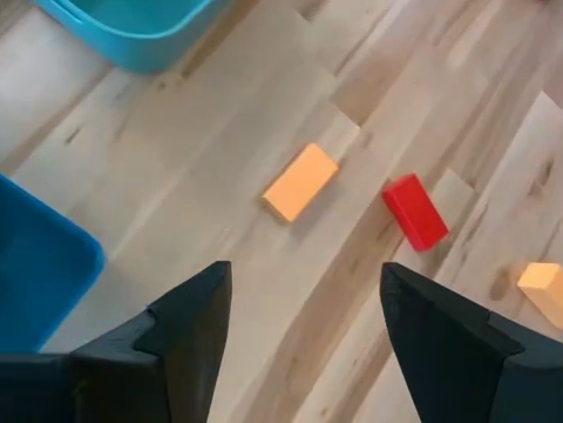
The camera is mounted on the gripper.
Input: Turning the picture a quarter turn counterclockwise, is the orange block @ (300, 182) then below or above the red block @ (413, 212)?
Output: below
Input: In which direction, left or right, would the red block @ (413, 212) travel across the frame if it were taken away from the middle?
Output: right
